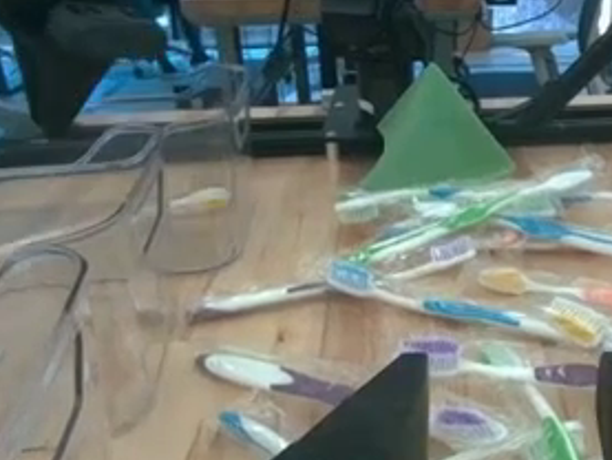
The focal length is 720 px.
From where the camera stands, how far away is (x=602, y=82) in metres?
0.778

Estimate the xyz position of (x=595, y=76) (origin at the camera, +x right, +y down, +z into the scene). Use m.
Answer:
(0.275, -0.148, 0.650)

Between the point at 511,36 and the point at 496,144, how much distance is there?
1.800 metres

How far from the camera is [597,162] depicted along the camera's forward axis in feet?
1.941

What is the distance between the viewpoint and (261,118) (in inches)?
30.75

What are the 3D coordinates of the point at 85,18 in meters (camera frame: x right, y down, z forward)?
(-0.117, -0.115, 0.429)

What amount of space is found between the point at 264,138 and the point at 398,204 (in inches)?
8.17

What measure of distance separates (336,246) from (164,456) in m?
0.221

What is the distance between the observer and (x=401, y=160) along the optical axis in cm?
60.8

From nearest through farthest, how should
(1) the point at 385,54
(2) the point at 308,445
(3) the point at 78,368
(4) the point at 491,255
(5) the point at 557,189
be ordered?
(2) the point at 308,445, (3) the point at 78,368, (4) the point at 491,255, (5) the point at 557,189, (1) the point at 385,54

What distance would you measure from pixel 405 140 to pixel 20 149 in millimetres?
380

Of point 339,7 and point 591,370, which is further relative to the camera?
point 339,7

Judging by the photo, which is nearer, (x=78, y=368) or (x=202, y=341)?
(x=78, y=368)

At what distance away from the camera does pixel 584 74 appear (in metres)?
0.654

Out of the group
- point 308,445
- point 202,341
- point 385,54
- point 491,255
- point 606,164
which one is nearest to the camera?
point 308,445

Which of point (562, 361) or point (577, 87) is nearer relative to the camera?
point (562, 361)

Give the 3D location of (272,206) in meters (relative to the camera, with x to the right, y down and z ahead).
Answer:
(-0.024, -0.019, 0.605)

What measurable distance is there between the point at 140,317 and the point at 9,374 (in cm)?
7.5

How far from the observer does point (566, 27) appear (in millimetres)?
2257

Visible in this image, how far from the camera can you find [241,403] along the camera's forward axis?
36.5 cm

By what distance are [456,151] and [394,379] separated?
54.0cm

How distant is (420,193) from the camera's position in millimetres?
573

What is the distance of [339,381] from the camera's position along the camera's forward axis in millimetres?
372
